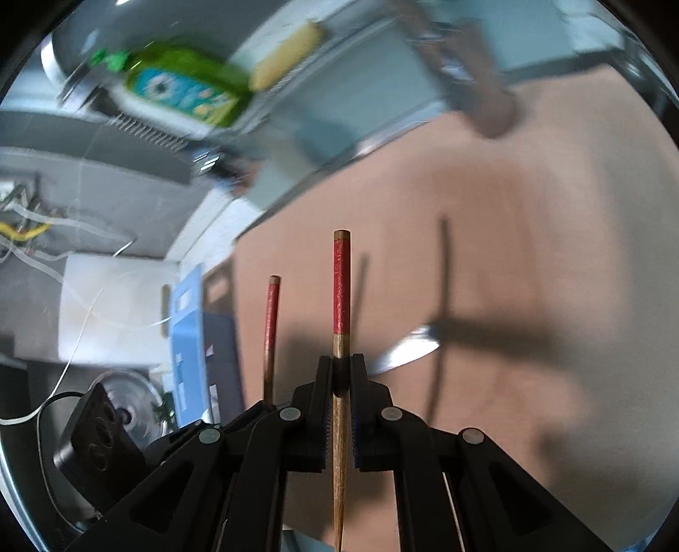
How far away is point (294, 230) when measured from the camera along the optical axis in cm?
26.6

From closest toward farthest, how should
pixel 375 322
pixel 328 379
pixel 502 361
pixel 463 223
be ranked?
pixel 328 379, pixel 502 361, pixel 463 223, pixel 375 322

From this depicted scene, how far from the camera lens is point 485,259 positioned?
14.3 cm

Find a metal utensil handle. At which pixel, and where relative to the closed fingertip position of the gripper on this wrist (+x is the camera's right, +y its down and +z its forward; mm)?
(403, 350), offset (41, 1, 44)

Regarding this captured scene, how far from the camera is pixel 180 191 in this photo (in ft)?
1.308

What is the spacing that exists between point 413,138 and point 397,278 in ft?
0.389

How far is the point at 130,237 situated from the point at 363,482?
666 millimetres

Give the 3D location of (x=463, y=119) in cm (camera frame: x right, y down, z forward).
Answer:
(9.5, -13.7, 15.4)

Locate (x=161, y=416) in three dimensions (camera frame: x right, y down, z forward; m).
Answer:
(-0.563, 0.382, 0.614)

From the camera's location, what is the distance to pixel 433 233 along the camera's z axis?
167 mm

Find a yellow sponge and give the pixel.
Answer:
(287, 54)

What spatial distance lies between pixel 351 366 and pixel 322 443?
4.5 cm

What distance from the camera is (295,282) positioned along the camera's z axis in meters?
0.254

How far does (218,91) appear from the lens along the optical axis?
0.822 feet

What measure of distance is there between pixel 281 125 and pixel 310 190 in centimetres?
8.1

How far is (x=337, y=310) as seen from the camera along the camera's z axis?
119 millimetres

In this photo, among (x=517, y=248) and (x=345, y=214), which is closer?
(x=517, y=248)

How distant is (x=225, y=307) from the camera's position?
0.396 m

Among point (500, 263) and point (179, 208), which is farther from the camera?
point (179, 208)
